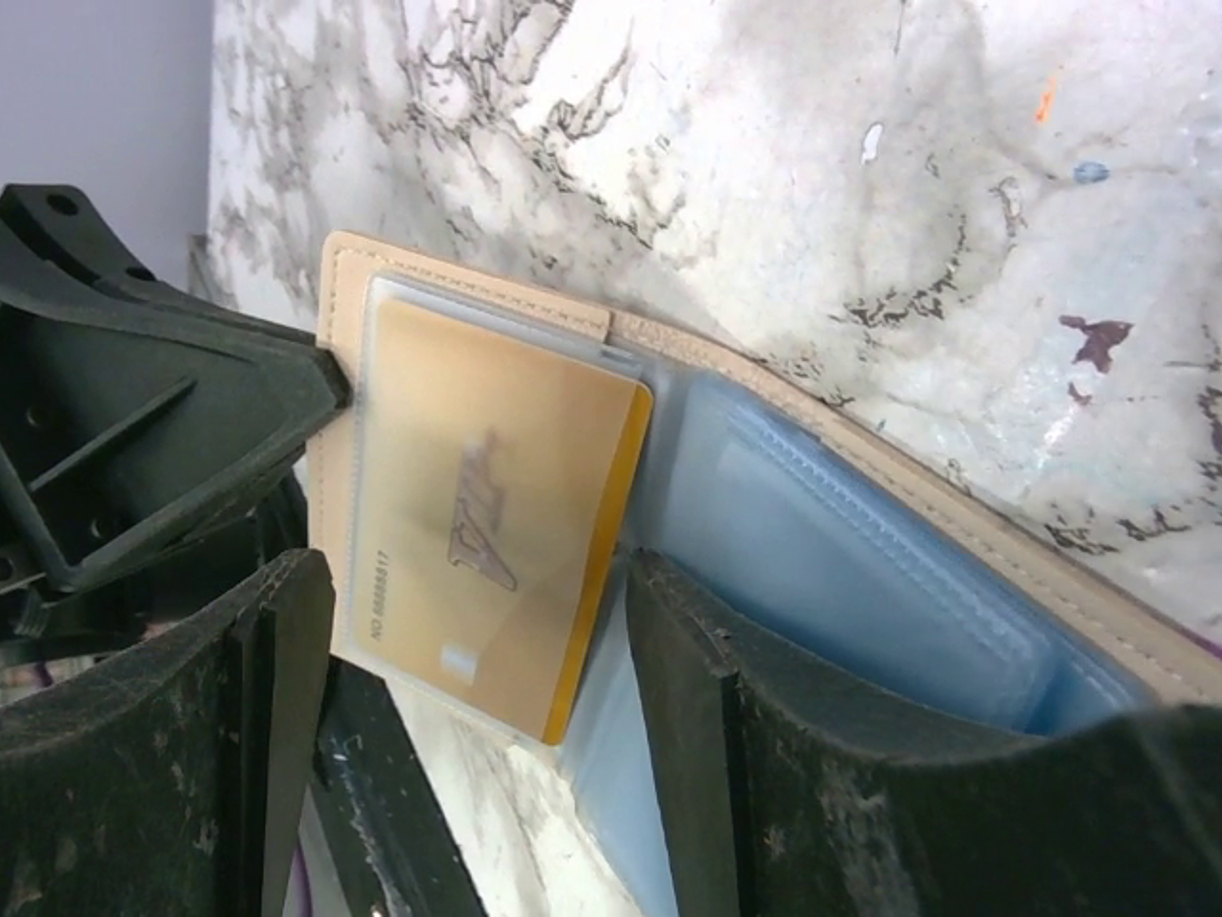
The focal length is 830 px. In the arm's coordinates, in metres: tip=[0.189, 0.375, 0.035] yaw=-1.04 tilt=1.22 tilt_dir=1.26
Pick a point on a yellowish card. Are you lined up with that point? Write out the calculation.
Yellowish card: pixel (499, 434)
Where the gripper would land, going straight down: (543, 560)
Error right in the image ≈ -0.002 m
Error up in the image ≈ 0.023 m
Image right, in the arm's axes = (cos(yaw), sin(yaw)) = (cos(-1.04), sin(-1.04)) = (0.506, -0.862)
Image up, in the arm's axes = (-sin(yaw), cos(yaw)) = (0.862, 0.506)
Move = error right × image right + error up × image up = -0.002 × (0.506, -0.862) + 0.023 × (0.862, 0.506) = (0.019, 0.013) m
Target = tip + move = (0.189, 0.375) + (0.019, 0.013) = (0.208, 0.388) m
Length of the move = √(0.019² + 0.013²) = 0.023 m
Lined up (within 0.02 m)? 0.023 ≥ 0.02, so no
